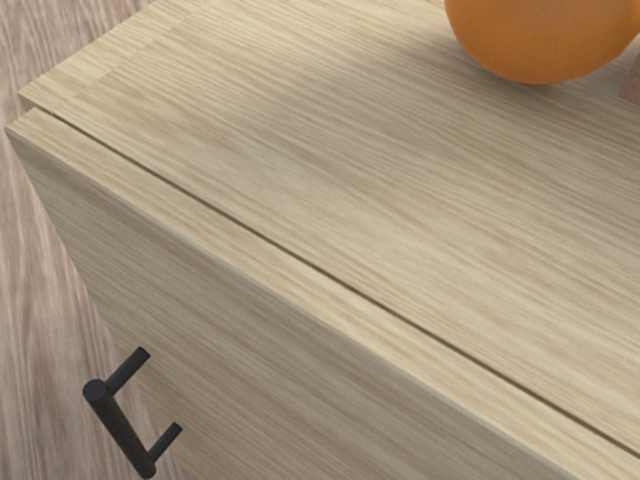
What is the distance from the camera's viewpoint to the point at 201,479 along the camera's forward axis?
0.487 m

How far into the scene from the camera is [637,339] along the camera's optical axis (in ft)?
0.558

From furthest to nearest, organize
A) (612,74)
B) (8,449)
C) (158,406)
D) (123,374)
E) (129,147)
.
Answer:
(8,449) → (158,406) → (123,374) → (612,74) → (129,147)

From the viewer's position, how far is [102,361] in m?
0.566

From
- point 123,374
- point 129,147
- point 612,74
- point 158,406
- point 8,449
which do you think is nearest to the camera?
point 129,147

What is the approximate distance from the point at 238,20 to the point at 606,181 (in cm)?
15.3

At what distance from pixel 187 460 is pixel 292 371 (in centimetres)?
29.6

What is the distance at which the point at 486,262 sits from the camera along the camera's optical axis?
0.185 metres

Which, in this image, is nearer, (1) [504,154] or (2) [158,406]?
(1) [504,154]

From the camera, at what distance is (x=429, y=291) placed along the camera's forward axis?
178 millimetres

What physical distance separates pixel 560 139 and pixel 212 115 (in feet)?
0.396

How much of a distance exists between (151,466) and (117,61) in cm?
24.7

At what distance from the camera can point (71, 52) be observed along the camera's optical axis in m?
0.832

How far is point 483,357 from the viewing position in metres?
0.166

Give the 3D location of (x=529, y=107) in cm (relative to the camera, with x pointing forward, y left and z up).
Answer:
(22.6, -7.5, 4.8)

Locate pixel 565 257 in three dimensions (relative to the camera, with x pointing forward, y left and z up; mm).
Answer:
(186, -73, -5)

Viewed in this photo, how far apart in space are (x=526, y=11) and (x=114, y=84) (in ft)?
0.471

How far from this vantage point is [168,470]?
1.671 feet

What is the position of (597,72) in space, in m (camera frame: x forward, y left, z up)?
(0.238, -0.105, 0.063)

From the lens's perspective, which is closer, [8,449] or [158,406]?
[158,406]

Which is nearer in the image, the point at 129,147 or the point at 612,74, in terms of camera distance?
the point at 129,147

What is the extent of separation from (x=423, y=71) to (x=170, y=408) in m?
0.247

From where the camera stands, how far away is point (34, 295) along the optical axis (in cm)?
60.6
